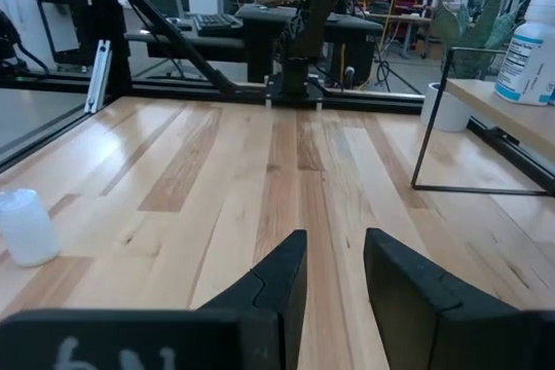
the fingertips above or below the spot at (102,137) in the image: below
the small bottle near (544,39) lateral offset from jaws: right: 0.191 m
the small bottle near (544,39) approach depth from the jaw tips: 0.210 m
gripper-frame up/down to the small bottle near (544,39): up: 0.077 m
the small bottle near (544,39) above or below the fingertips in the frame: above
